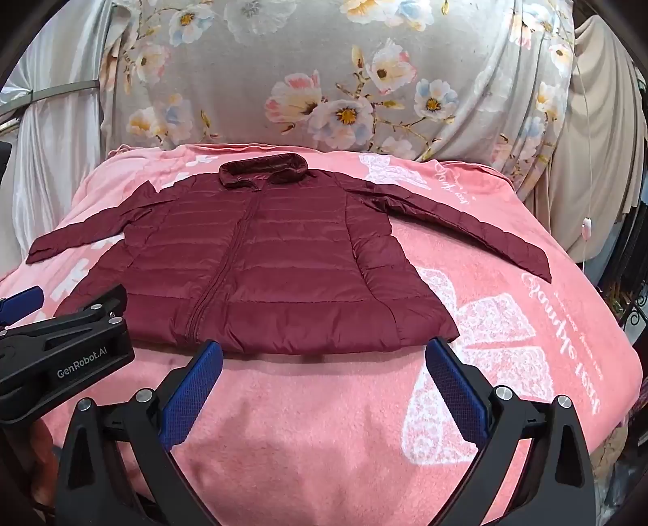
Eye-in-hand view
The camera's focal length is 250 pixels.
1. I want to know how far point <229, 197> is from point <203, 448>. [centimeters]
47 centimeters
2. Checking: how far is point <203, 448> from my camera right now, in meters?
0.15 meters
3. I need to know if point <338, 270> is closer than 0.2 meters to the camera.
Nope
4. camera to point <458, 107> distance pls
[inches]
25 inches
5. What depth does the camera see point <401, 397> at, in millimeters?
201 millimeters
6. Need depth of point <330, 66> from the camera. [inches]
22 inches
